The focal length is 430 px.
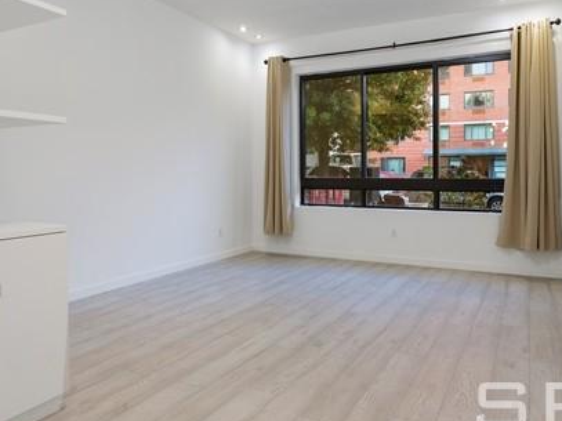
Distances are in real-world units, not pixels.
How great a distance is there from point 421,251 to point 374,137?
1513mm

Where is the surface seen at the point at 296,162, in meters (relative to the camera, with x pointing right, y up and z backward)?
(0.23, 0.66, -5.70)

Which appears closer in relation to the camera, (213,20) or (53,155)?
(53,155)

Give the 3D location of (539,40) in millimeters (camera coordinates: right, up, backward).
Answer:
(2548, 1672, -3813)

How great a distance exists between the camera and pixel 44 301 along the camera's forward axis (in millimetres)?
2032

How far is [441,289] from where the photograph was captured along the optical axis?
385 centimetres

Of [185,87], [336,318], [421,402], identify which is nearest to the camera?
[421,402]

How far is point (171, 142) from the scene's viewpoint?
15.4ft

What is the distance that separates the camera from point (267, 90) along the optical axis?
18.3ft

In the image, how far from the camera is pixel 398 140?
502 centimetres

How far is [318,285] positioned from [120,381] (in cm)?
215

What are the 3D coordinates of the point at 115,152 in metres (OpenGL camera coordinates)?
(-1.51, 0.55, -4.12)

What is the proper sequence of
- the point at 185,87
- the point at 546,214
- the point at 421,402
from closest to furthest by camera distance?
the point at 421,402, the point at 546,214, the point at 185,87

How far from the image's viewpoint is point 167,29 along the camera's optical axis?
14.8ft

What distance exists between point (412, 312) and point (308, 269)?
1.70 m

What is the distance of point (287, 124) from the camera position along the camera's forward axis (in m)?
5.51

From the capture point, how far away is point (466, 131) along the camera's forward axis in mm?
4552

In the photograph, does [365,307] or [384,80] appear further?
[384,80]

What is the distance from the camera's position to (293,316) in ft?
10.7

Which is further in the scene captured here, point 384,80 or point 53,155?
point 384,80

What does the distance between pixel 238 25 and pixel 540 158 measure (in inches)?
144

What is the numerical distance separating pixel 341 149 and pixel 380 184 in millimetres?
707

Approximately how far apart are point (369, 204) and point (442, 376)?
3198mm
